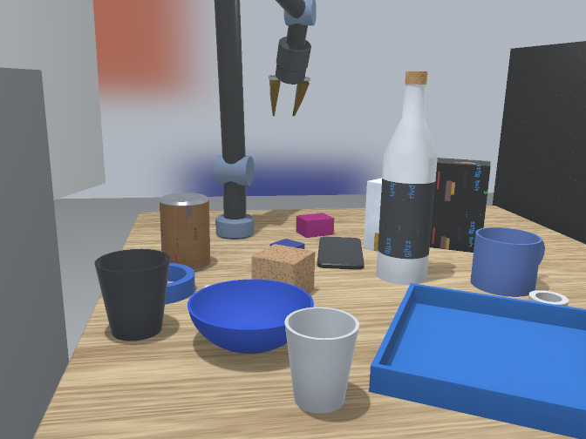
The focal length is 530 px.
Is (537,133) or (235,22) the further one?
(537,133)

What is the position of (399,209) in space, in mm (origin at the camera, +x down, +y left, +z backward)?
(-14, -151, -750)

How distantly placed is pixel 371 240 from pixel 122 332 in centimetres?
47.9

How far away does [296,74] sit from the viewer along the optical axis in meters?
1.204

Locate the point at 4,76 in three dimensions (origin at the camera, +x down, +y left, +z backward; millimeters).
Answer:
(-235, 471, -875)

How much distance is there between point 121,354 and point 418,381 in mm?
305

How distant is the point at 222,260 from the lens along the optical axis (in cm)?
86.7

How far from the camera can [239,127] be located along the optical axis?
93.7 centimetres

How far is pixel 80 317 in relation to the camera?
256.3 cm

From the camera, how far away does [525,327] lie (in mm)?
637

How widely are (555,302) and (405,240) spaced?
0.679 ft

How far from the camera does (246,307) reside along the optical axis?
2.119 feet

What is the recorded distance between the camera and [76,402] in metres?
0.479

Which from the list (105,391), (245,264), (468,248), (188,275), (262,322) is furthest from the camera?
(468,248)

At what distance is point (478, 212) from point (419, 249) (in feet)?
0.681

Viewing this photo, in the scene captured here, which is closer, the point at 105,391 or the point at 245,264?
the point at 105,391

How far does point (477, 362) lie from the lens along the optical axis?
0.555 meters

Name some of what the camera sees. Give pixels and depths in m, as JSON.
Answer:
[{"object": "phone", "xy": [340, 253], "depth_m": 0.883}, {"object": "cup", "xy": [133, 291], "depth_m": 0.571}, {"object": "bowl", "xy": [246, 313], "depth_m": 0.642}]
